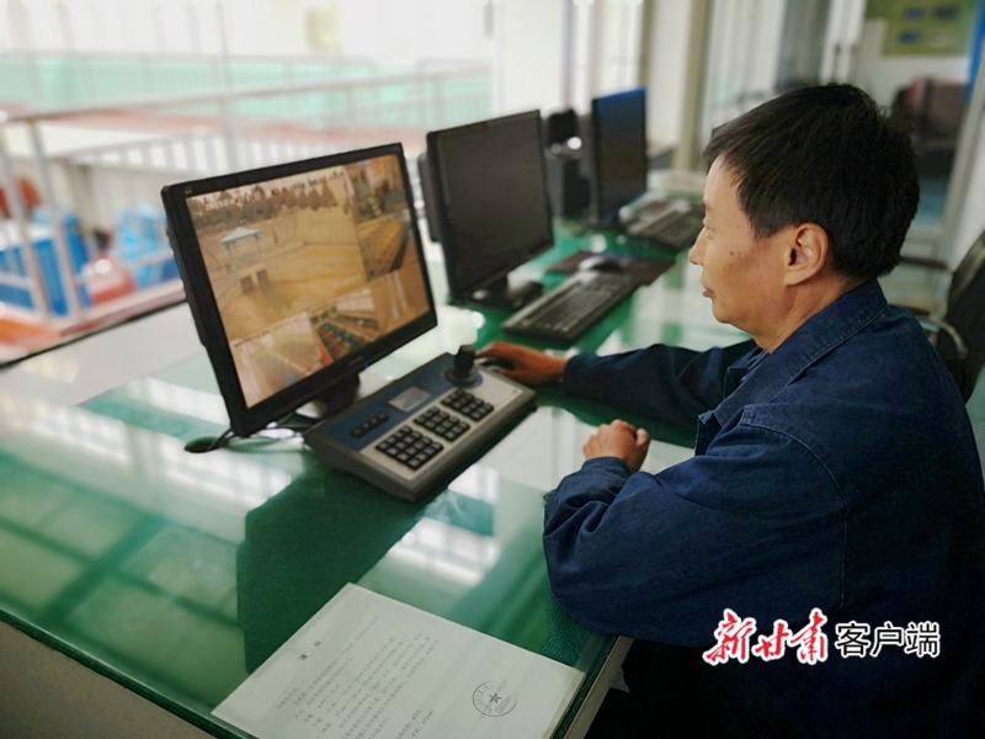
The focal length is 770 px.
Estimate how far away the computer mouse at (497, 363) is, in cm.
142.1
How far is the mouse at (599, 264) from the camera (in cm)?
204.3
